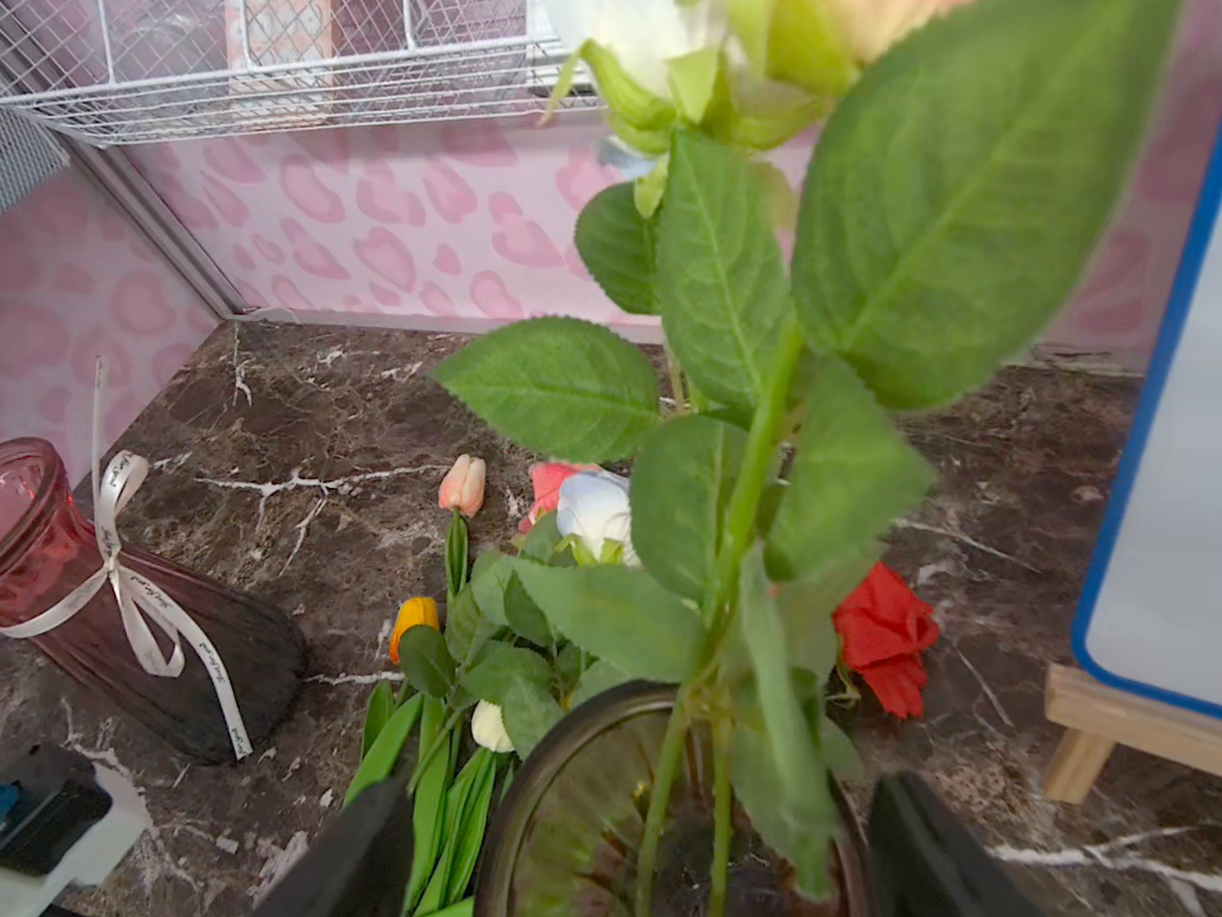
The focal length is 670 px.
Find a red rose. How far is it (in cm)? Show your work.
Pixel: (882, 622)
Edges: (862, 677), (930, 607)
Size in the image = sqrt((930 - 862)^2 + (677 - 607)^2) = 98 px
True size ≈ 5.1 cm
Depth = focal length * true size / size in the image = 670 * 5.1 / 98 = 34.9 cm
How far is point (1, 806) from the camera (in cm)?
25.9
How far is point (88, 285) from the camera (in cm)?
72.4
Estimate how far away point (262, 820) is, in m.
0.43
